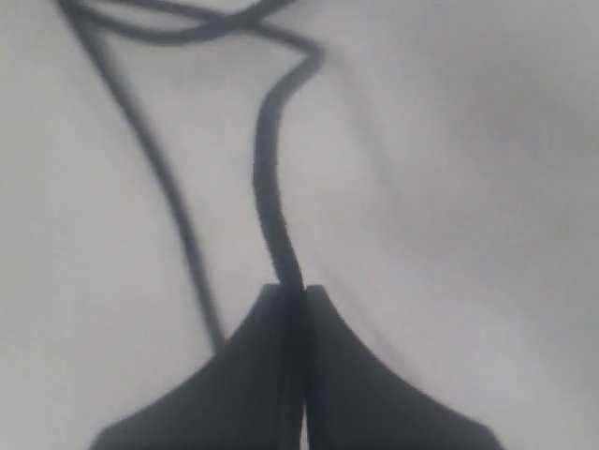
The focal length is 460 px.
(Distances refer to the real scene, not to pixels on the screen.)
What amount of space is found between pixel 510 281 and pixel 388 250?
50mm

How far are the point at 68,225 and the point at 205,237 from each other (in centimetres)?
8.2

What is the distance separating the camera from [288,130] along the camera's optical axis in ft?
0.684

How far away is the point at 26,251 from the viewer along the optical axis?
0.859 ft

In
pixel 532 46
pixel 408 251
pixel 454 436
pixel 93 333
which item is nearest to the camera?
pixel 454 436

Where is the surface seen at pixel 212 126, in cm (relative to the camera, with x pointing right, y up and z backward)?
(-4.0, 3.7, -21.9)

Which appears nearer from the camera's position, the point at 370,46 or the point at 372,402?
the point at 372,402

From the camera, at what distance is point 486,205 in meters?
0.188

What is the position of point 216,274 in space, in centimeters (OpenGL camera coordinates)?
(-4.0, -3.5, -22.9)

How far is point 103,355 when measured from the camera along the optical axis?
0.257 metres

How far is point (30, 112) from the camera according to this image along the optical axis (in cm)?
24.8

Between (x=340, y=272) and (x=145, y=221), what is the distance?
0.103 meters

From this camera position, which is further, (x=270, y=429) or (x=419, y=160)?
(x=419, y=160)

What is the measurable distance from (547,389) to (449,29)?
0.498 feet

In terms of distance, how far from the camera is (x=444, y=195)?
0.193 meters

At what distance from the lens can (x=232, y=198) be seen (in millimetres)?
220

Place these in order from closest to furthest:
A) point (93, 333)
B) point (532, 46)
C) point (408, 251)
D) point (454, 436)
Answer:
point (454, 436), point (532, 46), point (408, 251), point (93, 333)

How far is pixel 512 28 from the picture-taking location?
17.8 cm

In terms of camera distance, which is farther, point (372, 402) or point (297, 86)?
point (297, 86)

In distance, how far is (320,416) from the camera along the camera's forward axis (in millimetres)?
61

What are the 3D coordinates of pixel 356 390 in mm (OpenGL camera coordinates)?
(9, -27, -68)

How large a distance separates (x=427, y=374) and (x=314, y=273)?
0.066m

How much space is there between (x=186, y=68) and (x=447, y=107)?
120 millimetres
